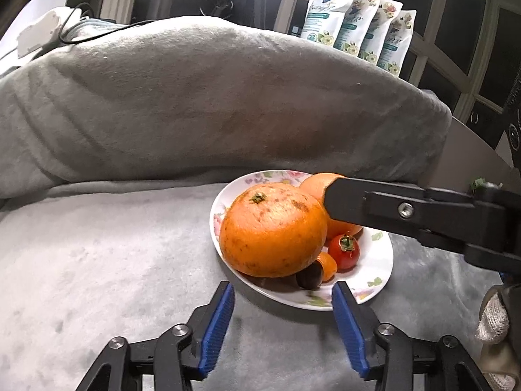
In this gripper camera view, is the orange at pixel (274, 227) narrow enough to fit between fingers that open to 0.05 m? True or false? False.
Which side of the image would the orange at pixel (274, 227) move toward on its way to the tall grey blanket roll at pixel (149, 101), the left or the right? Left.
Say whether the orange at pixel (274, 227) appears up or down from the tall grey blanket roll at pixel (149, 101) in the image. Down.
